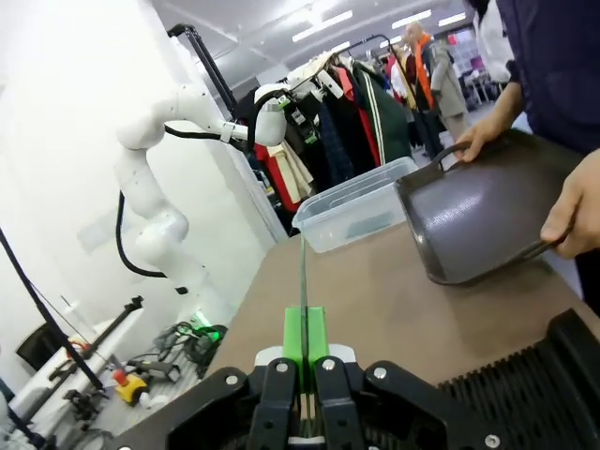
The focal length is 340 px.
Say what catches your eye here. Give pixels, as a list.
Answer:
- thin green circuit board (302, 280)

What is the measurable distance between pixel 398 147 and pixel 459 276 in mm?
1557

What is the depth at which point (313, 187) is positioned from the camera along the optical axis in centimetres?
212.5

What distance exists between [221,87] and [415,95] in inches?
80.83

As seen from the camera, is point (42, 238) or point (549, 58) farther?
point (42, 238)

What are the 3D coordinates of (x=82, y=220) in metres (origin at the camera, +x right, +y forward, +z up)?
(-1.688, 2.235, 0.094)

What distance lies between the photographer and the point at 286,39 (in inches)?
185.84

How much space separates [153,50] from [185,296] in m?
1.62

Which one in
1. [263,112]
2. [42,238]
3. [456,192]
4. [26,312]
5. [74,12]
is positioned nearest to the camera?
[456,192]

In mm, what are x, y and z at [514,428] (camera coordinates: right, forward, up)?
(182, 211, -167)

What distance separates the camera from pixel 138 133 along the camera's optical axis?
2.743 feet

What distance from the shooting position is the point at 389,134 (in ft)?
5.76

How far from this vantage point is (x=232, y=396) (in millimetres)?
104

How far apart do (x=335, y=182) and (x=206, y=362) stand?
1.41 m

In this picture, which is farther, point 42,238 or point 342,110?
point 42,238

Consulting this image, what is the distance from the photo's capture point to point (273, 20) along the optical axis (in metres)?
3.64

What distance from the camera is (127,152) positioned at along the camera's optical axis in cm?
86.9

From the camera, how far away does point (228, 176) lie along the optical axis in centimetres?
202.4
